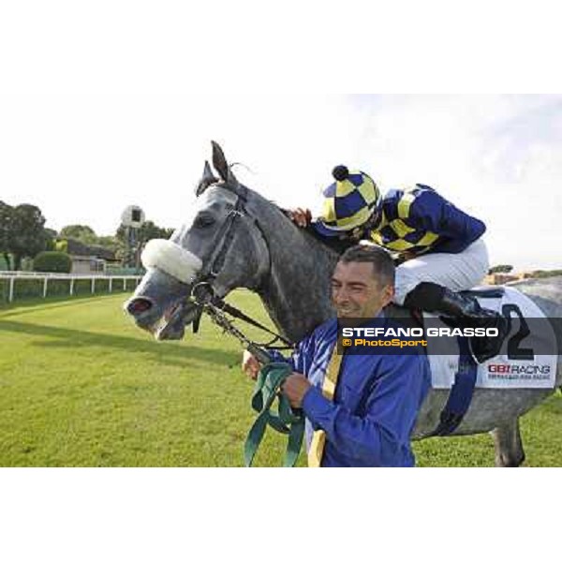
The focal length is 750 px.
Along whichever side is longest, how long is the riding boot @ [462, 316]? 1.4 feet.
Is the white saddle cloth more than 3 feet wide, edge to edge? No.
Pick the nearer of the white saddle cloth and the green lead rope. The green lead rope.
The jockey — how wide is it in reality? 1.5 feet.
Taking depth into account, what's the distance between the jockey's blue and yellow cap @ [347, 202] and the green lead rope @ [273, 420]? 3.0 feet.
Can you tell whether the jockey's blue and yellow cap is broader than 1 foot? No.
